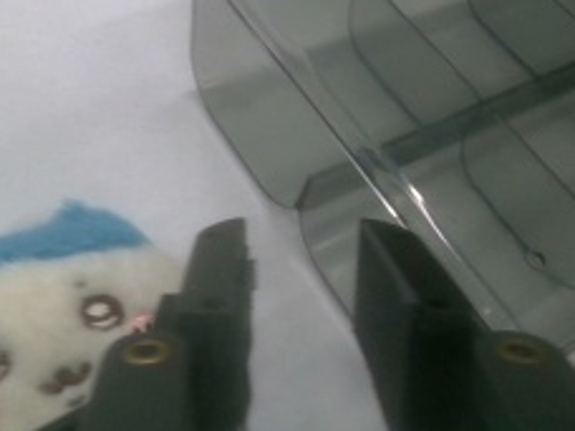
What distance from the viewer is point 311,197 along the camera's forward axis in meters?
0.14

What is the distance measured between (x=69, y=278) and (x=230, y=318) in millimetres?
40

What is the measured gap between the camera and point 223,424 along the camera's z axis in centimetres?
7.7

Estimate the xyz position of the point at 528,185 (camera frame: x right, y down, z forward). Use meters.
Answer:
(0.077, -0.010, 0.181)

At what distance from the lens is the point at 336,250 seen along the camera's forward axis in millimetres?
154

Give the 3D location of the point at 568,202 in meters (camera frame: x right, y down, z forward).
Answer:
(0.090, -0.004, 0.181)

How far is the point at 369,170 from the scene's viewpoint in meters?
0.10

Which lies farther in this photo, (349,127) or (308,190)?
(308,190)

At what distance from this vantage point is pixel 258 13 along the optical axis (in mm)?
131

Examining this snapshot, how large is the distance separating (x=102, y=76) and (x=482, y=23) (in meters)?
0.15

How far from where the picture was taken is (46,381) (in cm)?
8.9

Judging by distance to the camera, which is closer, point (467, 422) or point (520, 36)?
point (467, 422)

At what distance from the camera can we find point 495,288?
15.8 centimetres

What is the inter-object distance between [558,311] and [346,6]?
0.385 ft

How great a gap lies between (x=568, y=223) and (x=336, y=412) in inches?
3.92

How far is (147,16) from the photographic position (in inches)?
7.35

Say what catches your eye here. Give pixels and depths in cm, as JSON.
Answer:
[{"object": "little plush toy", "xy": [18, 308], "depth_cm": 9.3}, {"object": "box", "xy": [520, 119], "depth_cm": 19.6}]

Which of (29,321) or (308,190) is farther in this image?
(308,190)
